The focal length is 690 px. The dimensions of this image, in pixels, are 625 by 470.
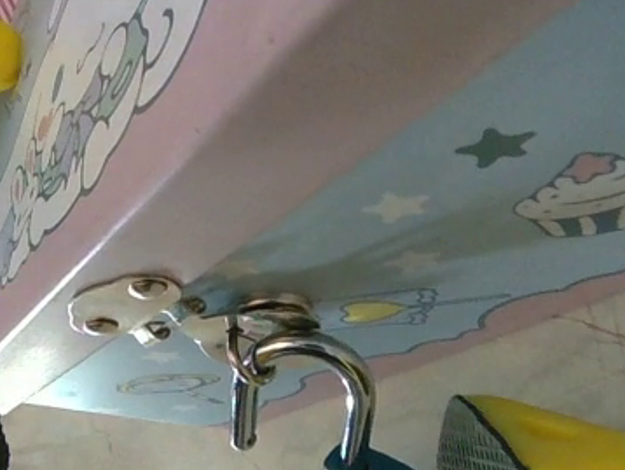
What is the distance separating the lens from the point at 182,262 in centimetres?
8.7

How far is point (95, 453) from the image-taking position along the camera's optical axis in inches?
10.06

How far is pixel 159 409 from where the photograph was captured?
0.156 meters

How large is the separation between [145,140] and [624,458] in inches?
2.40

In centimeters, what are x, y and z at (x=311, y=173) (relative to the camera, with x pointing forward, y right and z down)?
(7.1, 0.0, -0.6)

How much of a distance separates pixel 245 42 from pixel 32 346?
74 mm

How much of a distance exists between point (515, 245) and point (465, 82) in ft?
0.120

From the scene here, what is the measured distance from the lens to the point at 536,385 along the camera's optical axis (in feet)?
0.384

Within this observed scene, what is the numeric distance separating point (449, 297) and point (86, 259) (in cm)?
5.4

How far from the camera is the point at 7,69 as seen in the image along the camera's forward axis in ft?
0.520

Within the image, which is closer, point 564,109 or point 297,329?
point 564,109

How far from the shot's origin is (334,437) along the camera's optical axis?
0.152 metres

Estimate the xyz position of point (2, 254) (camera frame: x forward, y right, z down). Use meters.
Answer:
(0.123, -0.058, 0.004)

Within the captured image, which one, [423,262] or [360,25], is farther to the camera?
[423,262]

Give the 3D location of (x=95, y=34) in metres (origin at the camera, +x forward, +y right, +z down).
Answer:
(0.105, -0.035, -0.032)

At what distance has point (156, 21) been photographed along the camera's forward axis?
0.265 ft

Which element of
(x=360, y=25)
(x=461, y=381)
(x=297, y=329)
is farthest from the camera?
(x=461, y=381)

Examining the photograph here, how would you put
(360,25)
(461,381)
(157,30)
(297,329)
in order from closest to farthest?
(360,25) < (157,30) < (297,329) < (461,381)

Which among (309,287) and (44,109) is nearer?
(309,287)

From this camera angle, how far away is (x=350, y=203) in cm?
7.8

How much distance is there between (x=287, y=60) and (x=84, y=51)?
0.212ft

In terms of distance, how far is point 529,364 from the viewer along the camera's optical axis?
119 millimetres

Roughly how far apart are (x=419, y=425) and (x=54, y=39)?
103mm
